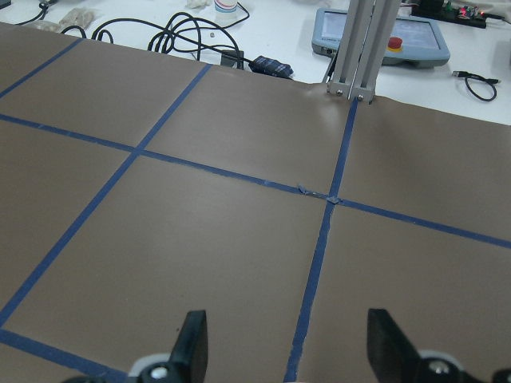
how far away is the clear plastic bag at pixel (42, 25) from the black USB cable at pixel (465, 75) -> About 94.1 cm.
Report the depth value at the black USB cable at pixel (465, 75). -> About 78.7 cm.
